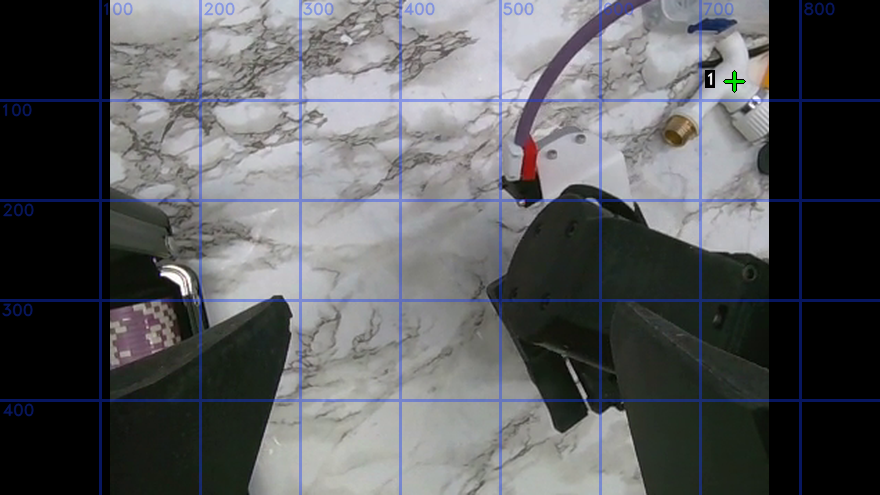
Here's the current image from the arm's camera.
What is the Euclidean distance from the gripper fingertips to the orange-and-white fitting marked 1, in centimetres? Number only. 37.8
